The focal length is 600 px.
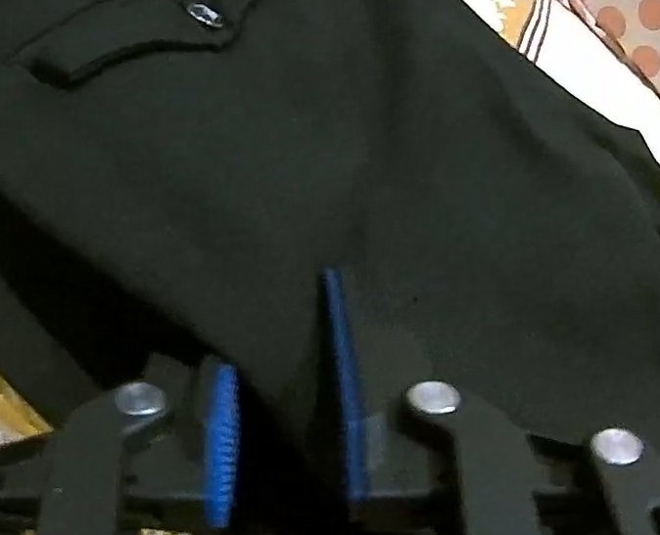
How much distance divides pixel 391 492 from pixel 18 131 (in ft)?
0.328

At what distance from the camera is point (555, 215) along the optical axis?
18.6cm

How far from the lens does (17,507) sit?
66mm

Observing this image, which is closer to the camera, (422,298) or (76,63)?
(76,63)

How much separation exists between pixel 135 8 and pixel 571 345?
158 mm

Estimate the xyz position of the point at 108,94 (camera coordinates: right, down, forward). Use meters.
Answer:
(-0.051, -0.038, 0.127)

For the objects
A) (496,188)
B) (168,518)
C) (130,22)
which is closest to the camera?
(168,518)

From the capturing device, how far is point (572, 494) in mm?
72

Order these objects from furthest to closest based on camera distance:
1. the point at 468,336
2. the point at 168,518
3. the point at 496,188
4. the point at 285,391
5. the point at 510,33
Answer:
the point at 510,33
the point at 496,188
the point at 468,336
the point at 285,391
the point at 168,518

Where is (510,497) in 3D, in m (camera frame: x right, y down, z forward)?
(0.021, 0.028, 0.066)

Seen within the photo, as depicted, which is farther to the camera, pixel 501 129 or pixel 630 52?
pixel 630 52

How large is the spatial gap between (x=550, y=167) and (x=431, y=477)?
0.144 metres

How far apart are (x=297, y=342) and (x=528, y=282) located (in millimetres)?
86

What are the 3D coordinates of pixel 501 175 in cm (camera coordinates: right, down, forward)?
(5.4, -2.8, 18.3)

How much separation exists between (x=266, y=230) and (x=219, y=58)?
0.177ft

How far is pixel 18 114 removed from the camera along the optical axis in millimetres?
114

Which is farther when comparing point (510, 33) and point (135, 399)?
point (510, 33)

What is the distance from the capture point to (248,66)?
0.505 ft

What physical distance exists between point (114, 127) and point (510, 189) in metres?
0.120

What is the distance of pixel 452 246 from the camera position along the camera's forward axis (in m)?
0.166

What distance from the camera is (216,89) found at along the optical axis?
144 millimetres

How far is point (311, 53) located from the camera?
0.562ft

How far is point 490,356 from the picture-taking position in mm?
158
